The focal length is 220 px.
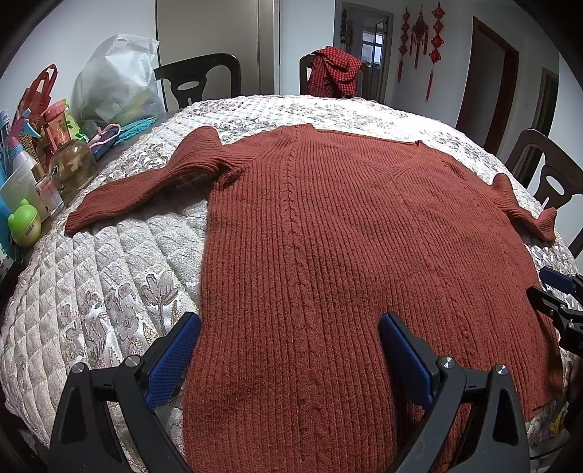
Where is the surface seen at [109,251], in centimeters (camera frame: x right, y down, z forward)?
(-15.5, 0.1, 15.0)

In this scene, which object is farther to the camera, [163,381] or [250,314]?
[250,314]

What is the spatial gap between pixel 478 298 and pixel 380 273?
3.15 inches

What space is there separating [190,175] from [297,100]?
457mm

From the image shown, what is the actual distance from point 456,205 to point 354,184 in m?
0.116

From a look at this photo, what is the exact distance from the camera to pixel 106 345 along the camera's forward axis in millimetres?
98

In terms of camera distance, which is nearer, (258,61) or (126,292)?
(126,292)

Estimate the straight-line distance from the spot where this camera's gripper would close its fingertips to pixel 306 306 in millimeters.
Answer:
19

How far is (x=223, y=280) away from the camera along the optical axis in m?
0.126

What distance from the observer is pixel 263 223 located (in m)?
0.157

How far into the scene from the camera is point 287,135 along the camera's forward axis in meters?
0.273

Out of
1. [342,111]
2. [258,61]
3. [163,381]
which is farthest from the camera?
[258,61]

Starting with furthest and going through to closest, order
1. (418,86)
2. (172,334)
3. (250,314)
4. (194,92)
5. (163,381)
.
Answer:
1. (418,86)
2. (194,92)
3. (250,314)
4. (172,334)
5. (163,381)

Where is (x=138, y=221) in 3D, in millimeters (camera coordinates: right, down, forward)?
(-140, -26, 175)

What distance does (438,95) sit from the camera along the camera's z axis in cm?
160.4

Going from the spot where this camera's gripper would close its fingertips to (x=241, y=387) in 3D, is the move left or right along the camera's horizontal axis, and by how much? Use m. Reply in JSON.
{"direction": "left", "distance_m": 0.021}

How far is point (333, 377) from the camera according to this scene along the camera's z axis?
0.091 metres

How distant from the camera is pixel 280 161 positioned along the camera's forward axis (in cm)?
22.1

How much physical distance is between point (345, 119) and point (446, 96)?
2.362m

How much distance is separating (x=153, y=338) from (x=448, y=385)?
14.4 centimetres

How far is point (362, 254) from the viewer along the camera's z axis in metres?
0.139

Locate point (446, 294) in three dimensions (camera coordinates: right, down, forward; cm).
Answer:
(10.3, 2.9, 11.7)

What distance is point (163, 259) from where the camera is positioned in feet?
0.481

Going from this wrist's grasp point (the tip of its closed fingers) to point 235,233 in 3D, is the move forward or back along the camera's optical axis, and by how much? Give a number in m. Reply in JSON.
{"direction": "forward", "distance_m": 0.020}

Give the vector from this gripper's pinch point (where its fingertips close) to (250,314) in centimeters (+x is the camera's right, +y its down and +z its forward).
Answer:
(-2.0, -0.1, -1.8)

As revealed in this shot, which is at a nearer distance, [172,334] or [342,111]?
[172,334]

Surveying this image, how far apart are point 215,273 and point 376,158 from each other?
23.0 cm
